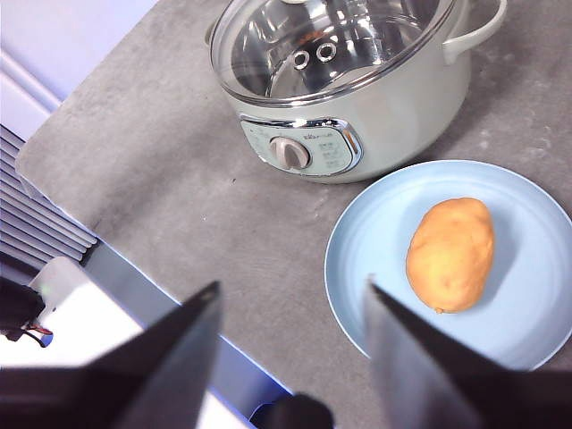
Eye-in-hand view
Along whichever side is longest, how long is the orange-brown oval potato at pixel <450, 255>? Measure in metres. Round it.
Approximately 0.09 m
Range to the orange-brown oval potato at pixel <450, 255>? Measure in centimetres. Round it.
Approximately 30 cm
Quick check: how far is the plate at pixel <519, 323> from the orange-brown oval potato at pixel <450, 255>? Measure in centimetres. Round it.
Approximately 8 cm
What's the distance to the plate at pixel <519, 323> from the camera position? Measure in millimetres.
Approximately 308 mm
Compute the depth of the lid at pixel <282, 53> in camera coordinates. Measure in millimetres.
Approximately 465 mm
